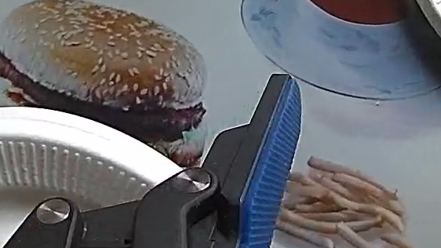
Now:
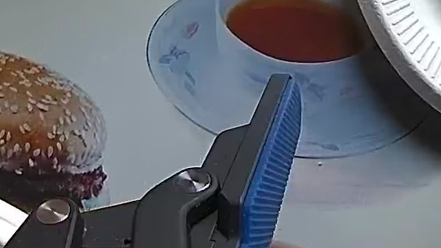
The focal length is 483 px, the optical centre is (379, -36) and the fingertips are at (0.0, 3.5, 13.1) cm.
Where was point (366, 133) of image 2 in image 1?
[413, 81]
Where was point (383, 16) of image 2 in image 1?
out of view
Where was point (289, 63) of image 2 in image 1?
[354, 24]
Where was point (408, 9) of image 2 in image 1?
out of view
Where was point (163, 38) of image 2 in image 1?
[254, 1]
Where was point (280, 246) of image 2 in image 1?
[346, 173]
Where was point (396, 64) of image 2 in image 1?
[437, 27]
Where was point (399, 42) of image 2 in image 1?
[439, 12]
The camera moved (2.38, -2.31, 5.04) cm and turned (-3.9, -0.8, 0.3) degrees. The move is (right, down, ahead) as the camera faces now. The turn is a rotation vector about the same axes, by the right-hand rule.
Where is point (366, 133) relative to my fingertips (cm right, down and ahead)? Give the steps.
In image 1: (413, 81)
Lens distortion: small
With the camera's turn undone = (413, 81) rotated by (3.9, 0.8, -0.3) degrees = (420, 47)
Parallax in y = 47 - 133 = -86 px
Pixels from centre = 47 - (-36) = 83 px
Depth = (focal length × move down - pixels from centre × move ahead) / parallax = (483 × (-2.31) - 83 × 5.04) / (-86) = (-1115.73 - 418.32) / (-86) = -1534.05 / (-86) = 17.8 cm
Right of the camera ≈ -0.5 cm
Down from the camera ≈ 6.5 cm
Offset = (right, down, depth) - fingertips = (-0.5, 6.5, 17.8) - (0.0, 3.5, 13.1) = (-0.5, 3.0, 4.7) cm
Between the fingers? no
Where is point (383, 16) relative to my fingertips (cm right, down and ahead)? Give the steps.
In image 1: out of view, so can't triangulate
Depth by eye ≈ 17.7 cm
Right of the camera = (x - centre x) × depth / focal length = (383 - 379) × 17.7 / 483 = 0.1 cm
Down from the camera = (y - centre y) × depth / focal length = (16 - (-36)) × 17.7 / 483 = 1.9 cm
Offset = (right, down, depth) - fingertips = (0.1, 1.9, 17.7) - (0.0, 3.5, 13.1) = (0.1, -1.6, 4.6) cm
Between the fingers? no
